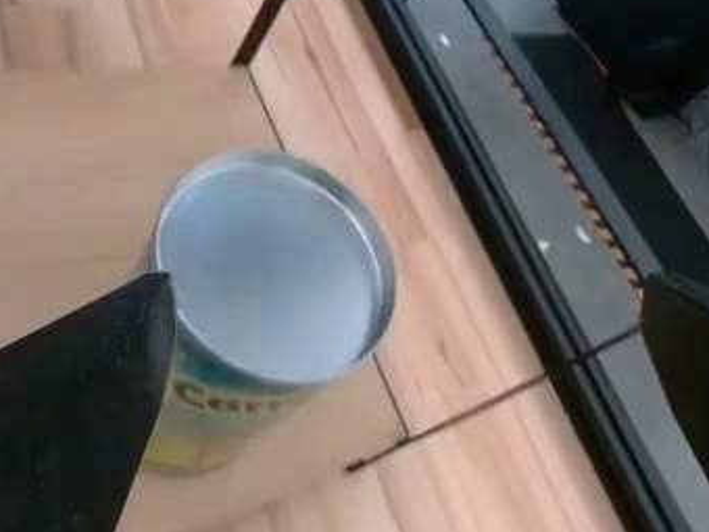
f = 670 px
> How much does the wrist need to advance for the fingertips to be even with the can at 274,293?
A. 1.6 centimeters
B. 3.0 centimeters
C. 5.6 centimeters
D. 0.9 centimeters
C
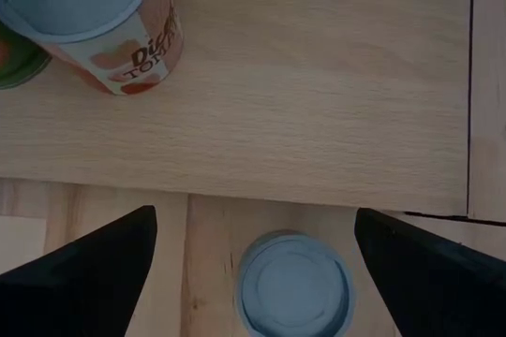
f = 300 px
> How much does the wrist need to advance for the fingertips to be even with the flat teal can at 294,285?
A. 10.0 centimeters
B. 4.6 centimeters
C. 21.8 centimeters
B
